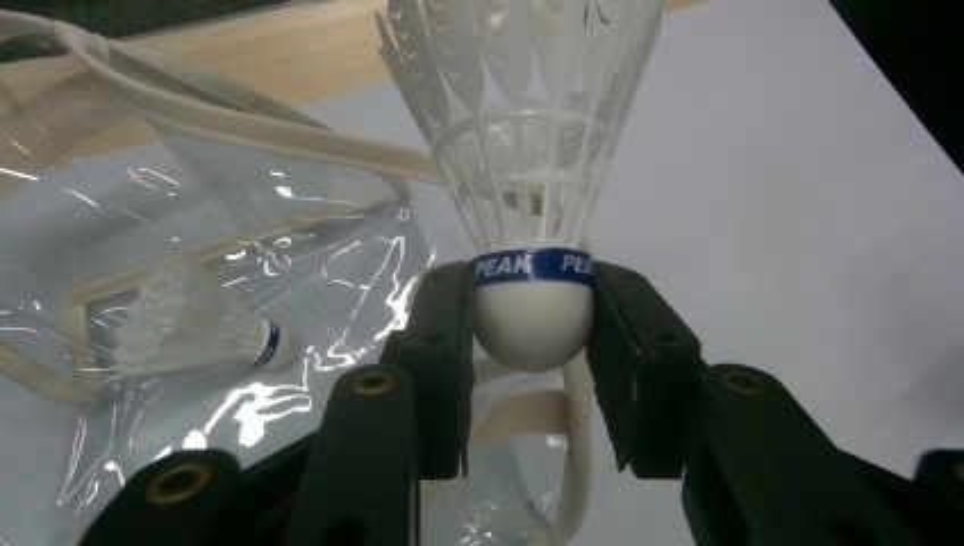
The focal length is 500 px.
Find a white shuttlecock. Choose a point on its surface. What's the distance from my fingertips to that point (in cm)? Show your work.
Where the fingertips would meet: pixel (524, 306), depth ~ 11.4 cm
White shuttlecock: pixel (189, 328), depth ~ 23.0 cm
Ahead = object depth - fingertip depth = 23.0 - 11.4 = 11.6 cm
Right of the fingertips ~ -14.7 cm
Down from the fingertips ~ 1.8 cm
Distance = sqrt(ahead**2 + right**2 + down**2) = sqrt(11.6**2 + (-14.7)**2 + 1.8**2) = 18.8 cm
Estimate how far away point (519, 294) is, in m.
0.094
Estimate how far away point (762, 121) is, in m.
0.443
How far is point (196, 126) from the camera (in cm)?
15.7
